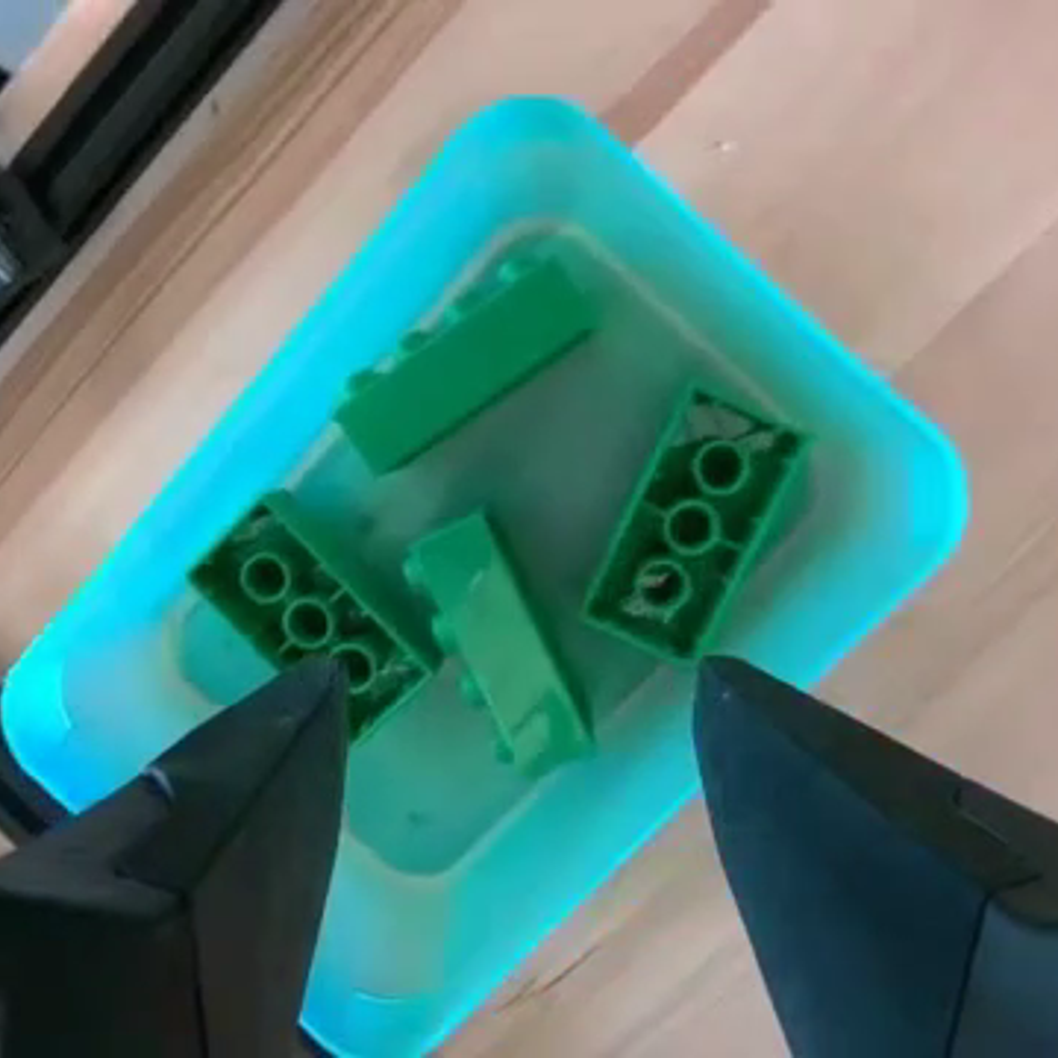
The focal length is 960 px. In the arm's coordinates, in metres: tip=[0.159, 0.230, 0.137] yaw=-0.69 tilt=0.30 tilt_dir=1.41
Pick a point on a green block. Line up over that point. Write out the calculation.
Green block: pixel (486, 627)
Going straight down, the gripper lands at: (576, 556)
Error right in the picture ≈ -0.022 m
Error up in the picture ≈ -0.016 m
Picture right, in the arm's axes = (cos(yaw), sin(yaw)) = (cos(-0.69), sin(-0.69)) = (0.771, -0.637)
Picture up, in the arm's axes = (-sin(yaw), cos(yaw)) = (0.637, 0.771)
Move = error right × picture right + error up × picture up = -0.022 × (0.771, -0.637) + (-0.016) × (0.637, 0.771) = (-0.027, 0.002) m
Target = tip + move = (0.159, 0.230) + (-0.027, 0.002) = (0.132, 0.232) m
Distance to move = √((-0.027)² + 0.002²) = 0.027 m
Lined up before the move (within 0.02 m)? 0.027 ≥ 0.02, so no
